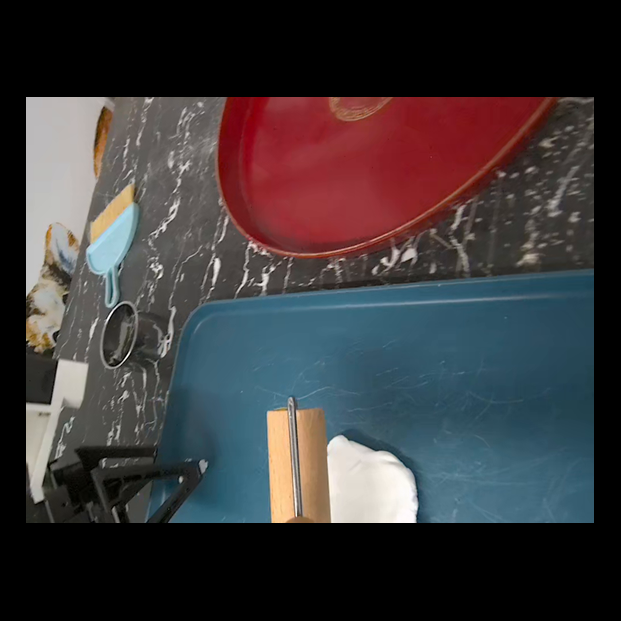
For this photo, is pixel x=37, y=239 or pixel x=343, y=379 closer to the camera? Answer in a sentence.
Depth-wise, of pixel x=37, y=239 and pixel x=343, y=379, the nearer is pixel x=343, y=379.
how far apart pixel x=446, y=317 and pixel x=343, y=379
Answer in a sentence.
Pixel x=343, y=379 lies at a distance from pixel x=446, y=317 of about 7.7 cm.
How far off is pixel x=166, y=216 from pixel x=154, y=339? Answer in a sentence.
From pixel x=154, y=339 to pixel x=166, y=216 it is 15.3 cm.
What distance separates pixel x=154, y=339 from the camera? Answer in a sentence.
The camera's distance to pixel x=154, y=339 comes out to 42.2 cm.
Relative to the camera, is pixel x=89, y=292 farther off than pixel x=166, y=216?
Yep.
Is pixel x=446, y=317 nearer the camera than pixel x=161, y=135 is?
Yep.
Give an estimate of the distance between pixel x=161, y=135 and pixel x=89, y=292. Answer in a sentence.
A straight line from pixel x=161, y=135 to pixel x=89, y=292 would be 23.6 cm long.
